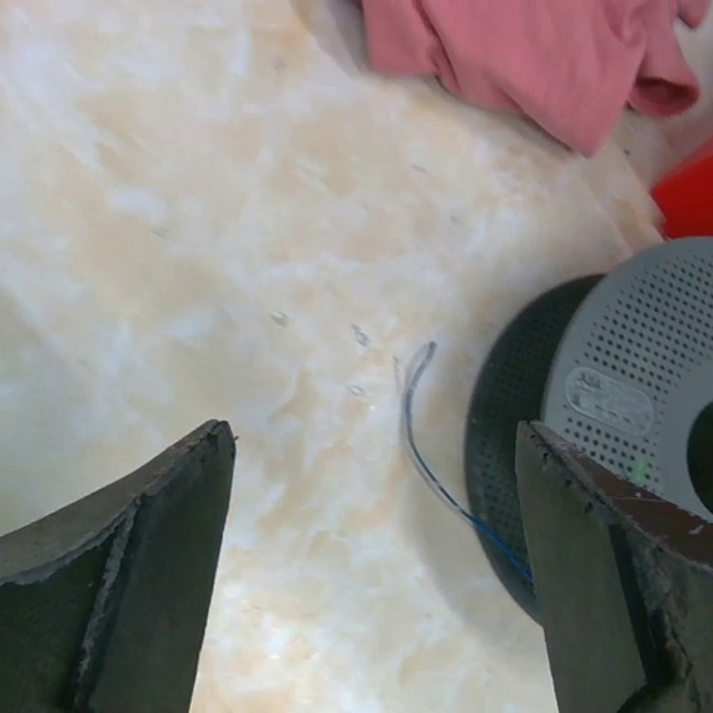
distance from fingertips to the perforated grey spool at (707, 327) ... 19.9cm
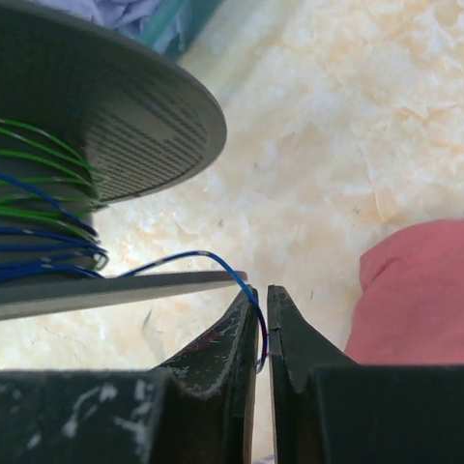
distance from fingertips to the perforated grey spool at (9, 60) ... 10.1cm
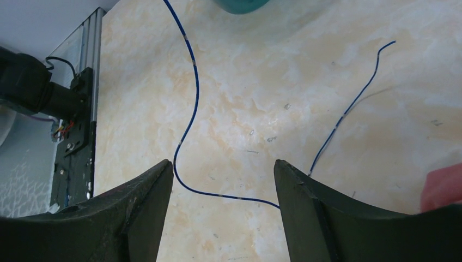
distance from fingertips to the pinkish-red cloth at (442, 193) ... 13.4cm
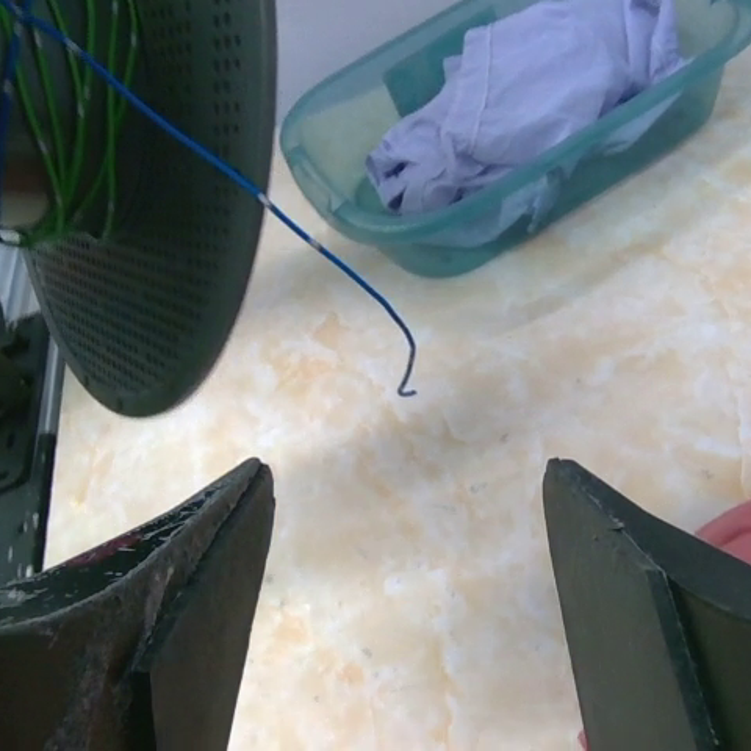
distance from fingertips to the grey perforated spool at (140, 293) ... 10.1cm
